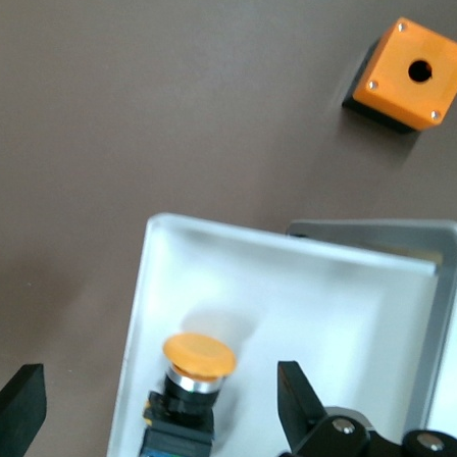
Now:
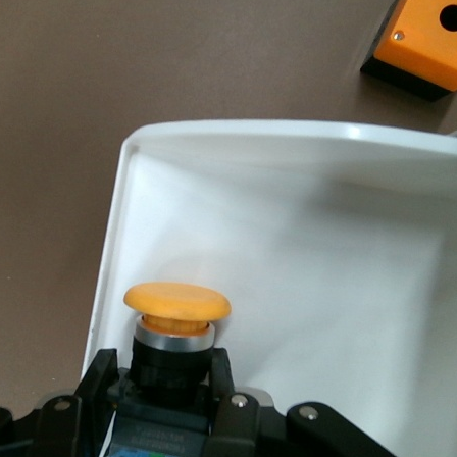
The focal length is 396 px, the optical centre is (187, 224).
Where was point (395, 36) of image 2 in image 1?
[370, 84]
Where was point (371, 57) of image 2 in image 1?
[351, 97]
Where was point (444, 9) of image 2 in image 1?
[412, 64]
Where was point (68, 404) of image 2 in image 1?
on the gripper
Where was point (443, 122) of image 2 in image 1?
[410, 153]
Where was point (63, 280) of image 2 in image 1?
[77, 284]
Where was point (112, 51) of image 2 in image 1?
[120, 81]
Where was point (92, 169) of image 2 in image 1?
[102, 188]
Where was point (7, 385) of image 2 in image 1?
hidden
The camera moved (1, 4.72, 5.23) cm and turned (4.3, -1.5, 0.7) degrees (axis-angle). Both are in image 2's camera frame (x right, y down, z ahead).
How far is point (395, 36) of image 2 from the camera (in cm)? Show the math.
In image 1: (370, 84)
Lens distortion: small
Corrected for the turn = (370, 84) rotated by (-4.3, 1.5, -0.7) degrees = (377, 113)
Shift in y = 113 - 36 = 77 px
Pixels from centre = 113 - 224 = -111 px
Depth = (focal length * move down - pixels from centre * move ahead) / shift = (396 * 4.72 - (-111) * 5.23) / 77 = (1869.12 - (-580.53)) / 77 = 2449.65 / 77 = 31.8 cm
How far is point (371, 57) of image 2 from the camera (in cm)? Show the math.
In image 1: (351, 97)
Lens distortion: small
Corrected for the turn = (351, 97) rotated by (-4.3, 1.5, -0.7) degrees = (358, 126)
Shift in y = 126 - 57 = 69 px
Pixels from centre = 126 - 224 = -98 px
Depth = (focal length * move down - pixels from centre * move ahead) / shift = (396 * 4.72 - (-98) * 5.23) / 69 = (1869.12 - (-512.54)) / 69 = 2381.66 / 69 = 34.5 cm
